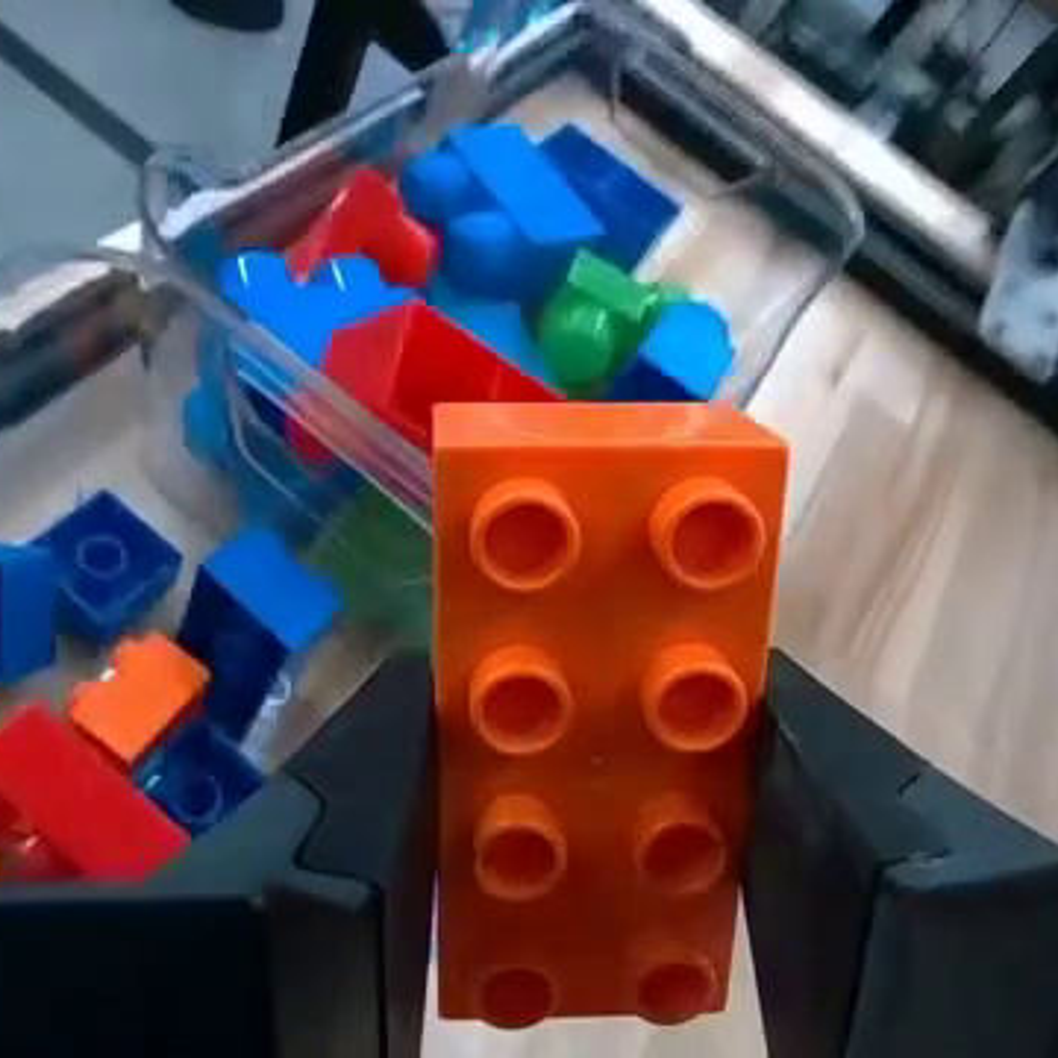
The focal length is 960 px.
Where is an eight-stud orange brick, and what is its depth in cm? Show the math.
Location: (598, 706)
Opposite edges: (436, 715), (759, 715)
Span in pixels = 759 - 436 = 323 px
Physical span ≈ 3.0 cm
Depth = focal length × physical span / span in pixels = 960 × 3.0 / 323 = 8.9 cm
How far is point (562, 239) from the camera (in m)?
0.35
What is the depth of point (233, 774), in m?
0.24
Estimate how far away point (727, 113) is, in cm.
57.4
